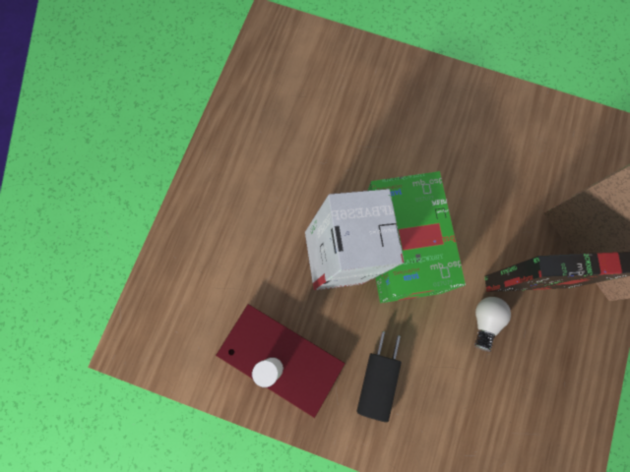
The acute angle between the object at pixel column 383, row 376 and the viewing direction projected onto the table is 14 degrees.
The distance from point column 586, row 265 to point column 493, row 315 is 0.08 metres.
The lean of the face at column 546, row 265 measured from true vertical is 89 degrees.
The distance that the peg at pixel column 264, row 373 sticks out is 0.05 metres.
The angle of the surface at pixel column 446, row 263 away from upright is 90 degrees.
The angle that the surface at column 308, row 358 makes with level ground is 0 degrees.
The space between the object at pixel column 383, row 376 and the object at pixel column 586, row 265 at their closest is 0.08 metres.
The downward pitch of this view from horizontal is 77 degrees.
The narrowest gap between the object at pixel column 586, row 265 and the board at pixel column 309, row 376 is 0.13 metres.
